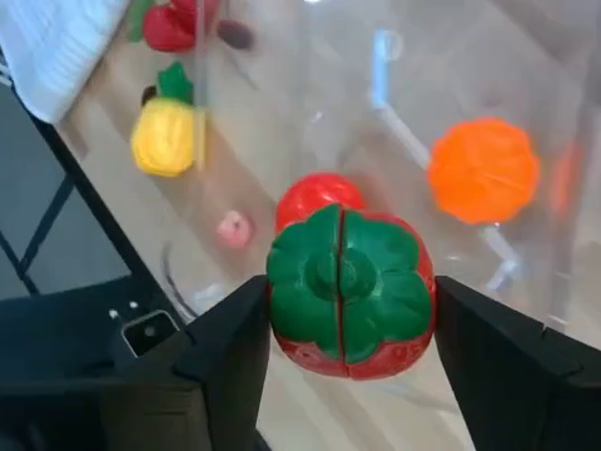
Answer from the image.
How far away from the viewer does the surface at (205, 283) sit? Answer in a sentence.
The camera is 33.5 cm from the surface at (205, 283).

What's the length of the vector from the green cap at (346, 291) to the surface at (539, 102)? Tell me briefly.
Approximately 17.6 cm.

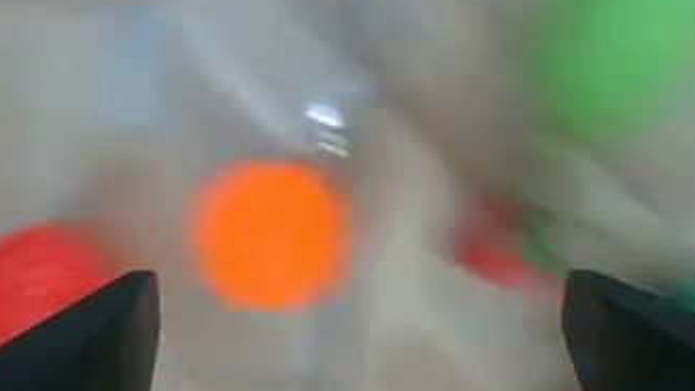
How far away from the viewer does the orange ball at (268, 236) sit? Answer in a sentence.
The camera is 22.7 cm from the orange ball at (268, 236).

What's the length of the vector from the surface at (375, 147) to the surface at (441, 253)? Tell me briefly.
Approximately 4.6 cm.

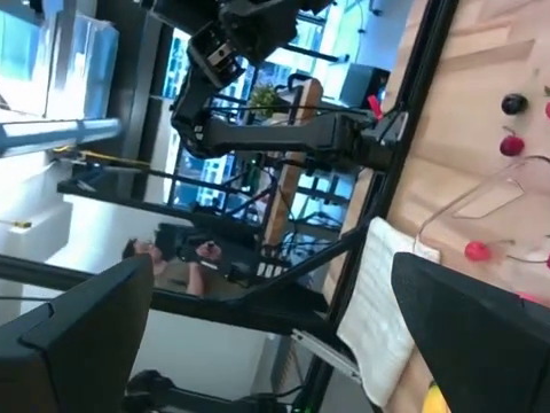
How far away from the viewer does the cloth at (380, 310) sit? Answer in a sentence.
The camera is 60.2 cm from the cloth at (380, 310).

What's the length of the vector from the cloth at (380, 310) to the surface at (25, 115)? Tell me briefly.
Approximately 432.9 cm.

